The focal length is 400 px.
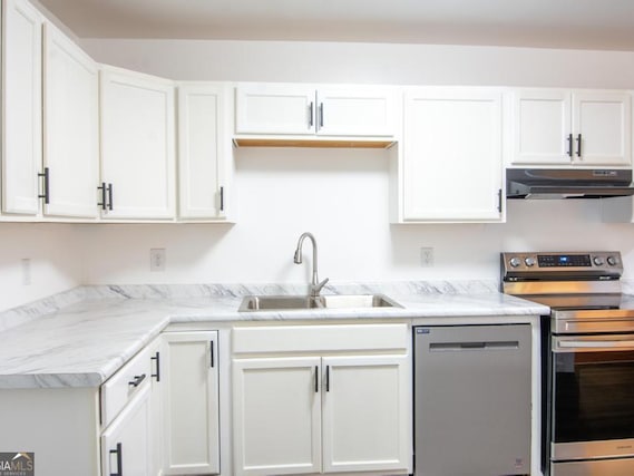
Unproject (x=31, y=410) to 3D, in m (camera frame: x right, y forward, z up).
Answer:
(-0.83, 1.18, -0.50)

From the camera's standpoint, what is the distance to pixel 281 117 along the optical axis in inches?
85.6

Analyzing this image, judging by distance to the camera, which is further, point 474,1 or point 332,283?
point 332,283

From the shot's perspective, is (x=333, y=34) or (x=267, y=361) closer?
(x=267, y=361)

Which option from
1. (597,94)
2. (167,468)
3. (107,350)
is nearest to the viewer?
(107,350)

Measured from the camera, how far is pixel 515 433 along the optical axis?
1978 millimetres

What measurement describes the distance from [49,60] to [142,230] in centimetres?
113

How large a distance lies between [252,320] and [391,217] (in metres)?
1.06

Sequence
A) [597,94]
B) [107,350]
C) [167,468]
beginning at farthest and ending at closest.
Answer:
[597,94], [167,468], [107,350]

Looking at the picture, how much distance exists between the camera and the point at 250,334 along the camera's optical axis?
1.93m

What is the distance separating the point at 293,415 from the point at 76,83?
1.80m

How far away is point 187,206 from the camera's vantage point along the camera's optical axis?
2161 mm

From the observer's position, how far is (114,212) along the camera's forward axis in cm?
204

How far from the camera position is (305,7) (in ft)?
6.85

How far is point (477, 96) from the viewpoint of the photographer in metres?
2.23

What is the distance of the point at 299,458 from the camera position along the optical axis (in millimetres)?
1953

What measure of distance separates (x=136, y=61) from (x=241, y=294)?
1554 millimetres

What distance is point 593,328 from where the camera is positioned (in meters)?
1.93

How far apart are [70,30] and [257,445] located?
2515mm

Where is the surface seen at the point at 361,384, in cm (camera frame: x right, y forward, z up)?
(22, 197, -72)

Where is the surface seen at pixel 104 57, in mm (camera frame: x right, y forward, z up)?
(-1287, 2435, 1092)

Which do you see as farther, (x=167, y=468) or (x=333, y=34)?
(x=333, y=34)

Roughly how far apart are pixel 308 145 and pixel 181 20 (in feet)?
3.18
